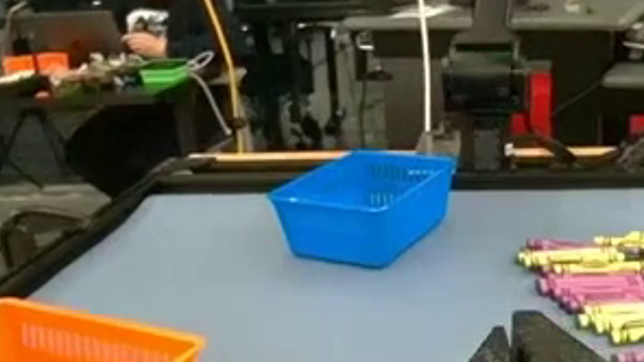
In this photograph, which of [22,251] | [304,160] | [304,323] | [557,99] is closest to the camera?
[304,323]

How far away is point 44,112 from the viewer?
86.34 inches

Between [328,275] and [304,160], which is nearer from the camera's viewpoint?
[328,275]

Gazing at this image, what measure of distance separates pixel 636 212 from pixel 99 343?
482 mm

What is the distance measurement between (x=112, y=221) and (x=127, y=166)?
5.682 feet

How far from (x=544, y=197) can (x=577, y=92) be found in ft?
1.214

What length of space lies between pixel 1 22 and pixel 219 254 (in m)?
2.196

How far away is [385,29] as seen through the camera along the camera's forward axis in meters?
1.115

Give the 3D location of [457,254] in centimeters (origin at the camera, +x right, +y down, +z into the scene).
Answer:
(11.4, 6.1, 58.4)

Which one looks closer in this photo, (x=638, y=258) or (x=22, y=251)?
(x=638, y=258)

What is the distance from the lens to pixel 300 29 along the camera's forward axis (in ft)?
11.331

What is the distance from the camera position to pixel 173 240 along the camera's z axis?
669 mm

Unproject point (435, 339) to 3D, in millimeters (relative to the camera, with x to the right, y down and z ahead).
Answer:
(75, 105, 457)

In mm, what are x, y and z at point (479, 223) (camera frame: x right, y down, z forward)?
(147, 40, 644)

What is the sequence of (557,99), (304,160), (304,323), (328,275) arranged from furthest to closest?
(557,99), (304,160), (328,275), (304,323)

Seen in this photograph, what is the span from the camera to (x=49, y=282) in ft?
1.987

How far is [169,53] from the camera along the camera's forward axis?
2342 millimetres

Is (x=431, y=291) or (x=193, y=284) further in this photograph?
(x=193, y=284)

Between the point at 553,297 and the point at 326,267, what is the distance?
0.615 ft

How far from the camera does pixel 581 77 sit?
3.257 ft

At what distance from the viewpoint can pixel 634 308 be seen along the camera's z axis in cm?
45.1

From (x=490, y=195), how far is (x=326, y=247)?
0.705ft

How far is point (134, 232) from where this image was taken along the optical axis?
0.702 m
